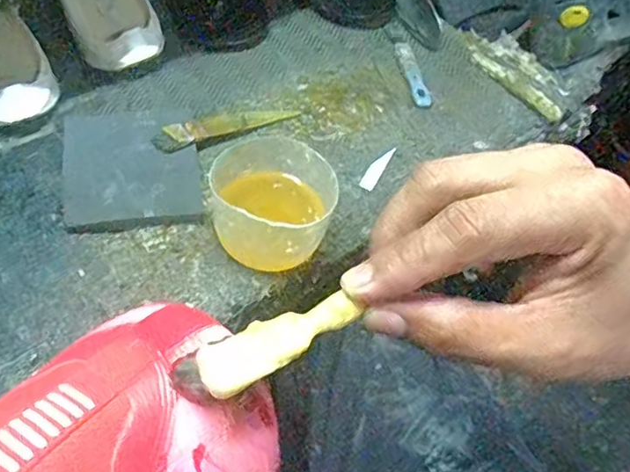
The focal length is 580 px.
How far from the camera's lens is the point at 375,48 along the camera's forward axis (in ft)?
2.064

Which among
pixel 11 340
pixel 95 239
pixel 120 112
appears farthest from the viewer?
pixel 120 112

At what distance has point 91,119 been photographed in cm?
52.4

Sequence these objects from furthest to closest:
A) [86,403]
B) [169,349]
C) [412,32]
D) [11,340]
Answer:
[412,32], [11,340], [169,349], [86,403]

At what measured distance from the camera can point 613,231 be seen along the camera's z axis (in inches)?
7.60

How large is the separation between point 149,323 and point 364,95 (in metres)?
0.458

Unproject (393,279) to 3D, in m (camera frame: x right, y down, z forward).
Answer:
(0.026, 0.014, 0.200)

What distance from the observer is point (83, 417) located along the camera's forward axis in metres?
0.147

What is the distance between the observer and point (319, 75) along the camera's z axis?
600 millimetres

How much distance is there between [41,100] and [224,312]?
0.272 m

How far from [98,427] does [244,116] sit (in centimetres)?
42.8

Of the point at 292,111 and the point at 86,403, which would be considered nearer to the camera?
the point at 86,403

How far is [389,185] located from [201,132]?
0.179 metres

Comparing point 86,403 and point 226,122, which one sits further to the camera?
point 226,122

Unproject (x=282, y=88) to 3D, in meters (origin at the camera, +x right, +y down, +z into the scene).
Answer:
(-0.033, -0.152, 0.583)

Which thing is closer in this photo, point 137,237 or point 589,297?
point 589,297

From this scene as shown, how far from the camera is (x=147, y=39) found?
0.557 meters

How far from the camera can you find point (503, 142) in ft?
1.955

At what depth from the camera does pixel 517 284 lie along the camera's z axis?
21.4 cm

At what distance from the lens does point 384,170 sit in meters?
0.541

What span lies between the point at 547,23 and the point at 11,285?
622 mm

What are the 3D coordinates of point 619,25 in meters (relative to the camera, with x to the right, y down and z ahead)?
(0.347, -0.242, 0.676)
